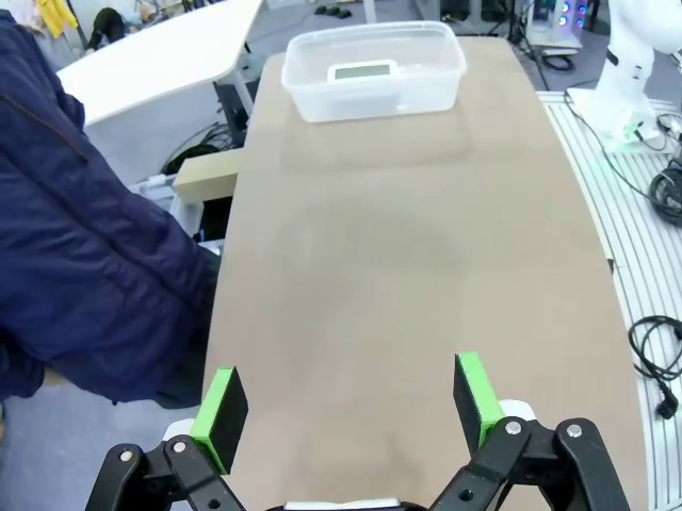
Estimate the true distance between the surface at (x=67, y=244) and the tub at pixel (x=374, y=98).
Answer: 21.4 inches
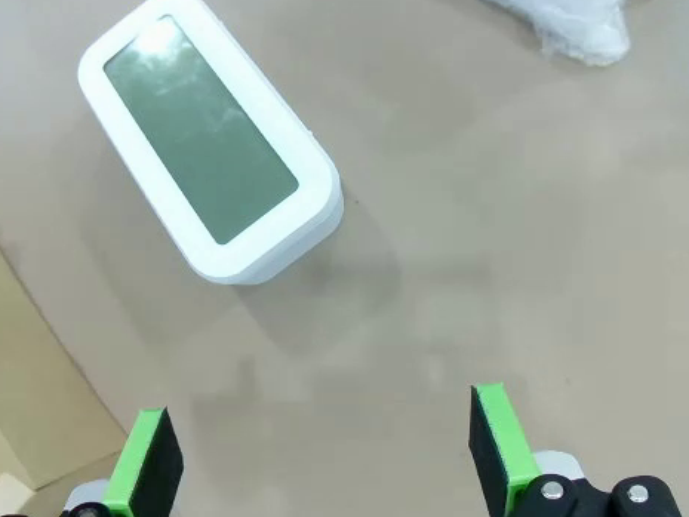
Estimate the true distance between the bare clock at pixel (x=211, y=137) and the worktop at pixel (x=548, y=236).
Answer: 6.2 inches
